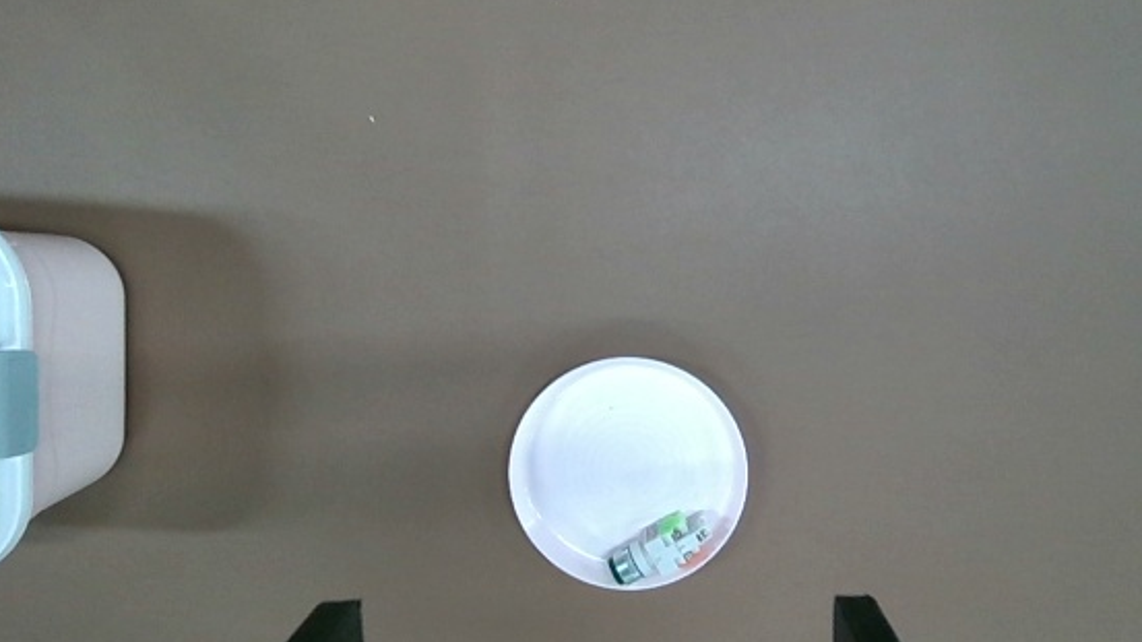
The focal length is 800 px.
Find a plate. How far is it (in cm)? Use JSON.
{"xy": [626, 442], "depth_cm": 63.0}
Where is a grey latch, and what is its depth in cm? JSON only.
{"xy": [11, 370], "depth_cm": 47.6}
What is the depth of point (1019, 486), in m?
0.63
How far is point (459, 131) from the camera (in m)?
0.61
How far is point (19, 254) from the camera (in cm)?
49.7
